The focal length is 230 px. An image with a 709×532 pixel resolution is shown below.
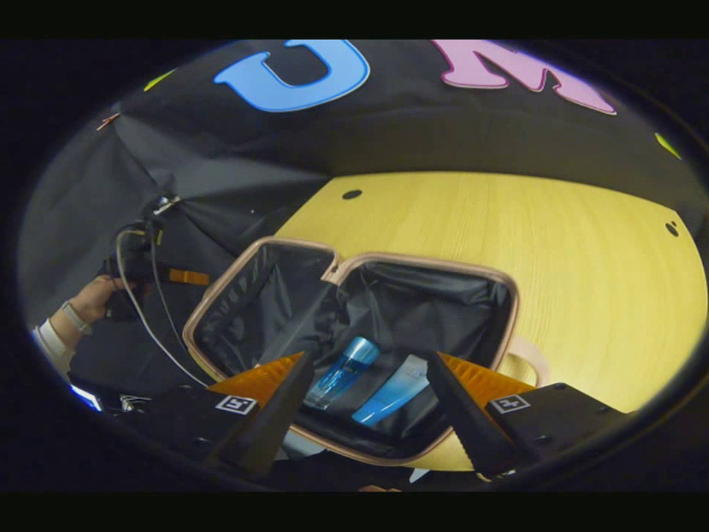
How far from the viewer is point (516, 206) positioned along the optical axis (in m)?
0.332

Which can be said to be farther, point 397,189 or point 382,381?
point 397,189

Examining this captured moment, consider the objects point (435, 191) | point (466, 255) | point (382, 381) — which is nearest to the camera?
point (382, 381)

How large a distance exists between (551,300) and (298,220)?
611mm

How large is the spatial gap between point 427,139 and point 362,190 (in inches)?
9.09

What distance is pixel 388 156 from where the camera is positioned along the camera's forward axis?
50.3 centimetres

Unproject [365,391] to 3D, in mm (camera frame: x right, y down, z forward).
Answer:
(12, 178, 239)

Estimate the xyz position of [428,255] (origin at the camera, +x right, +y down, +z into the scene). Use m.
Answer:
(0.122, -0.022, 0.358)

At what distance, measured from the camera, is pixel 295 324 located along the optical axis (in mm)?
251

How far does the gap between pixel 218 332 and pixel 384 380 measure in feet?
0.968

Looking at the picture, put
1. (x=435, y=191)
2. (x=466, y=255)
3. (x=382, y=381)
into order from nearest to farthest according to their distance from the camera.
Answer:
(x=382, y=381) < (x=466, y=255) < (x=435, y=191)

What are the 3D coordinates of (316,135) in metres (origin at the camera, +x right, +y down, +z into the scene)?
(-0.096, -0.365, 0.444)

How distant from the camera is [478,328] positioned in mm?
238

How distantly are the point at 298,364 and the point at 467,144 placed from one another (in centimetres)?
53.9

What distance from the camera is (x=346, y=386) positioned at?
0.811 ft

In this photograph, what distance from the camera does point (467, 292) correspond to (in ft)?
0.799

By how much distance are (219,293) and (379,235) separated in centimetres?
32.6

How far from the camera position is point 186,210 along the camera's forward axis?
1.428 ft

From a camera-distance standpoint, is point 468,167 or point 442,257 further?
point 468,167

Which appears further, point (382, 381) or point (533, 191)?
point (533, 191)

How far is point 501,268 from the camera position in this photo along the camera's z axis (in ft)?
0.947

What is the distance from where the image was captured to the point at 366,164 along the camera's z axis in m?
0.556

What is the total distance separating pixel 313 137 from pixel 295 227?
0.285m
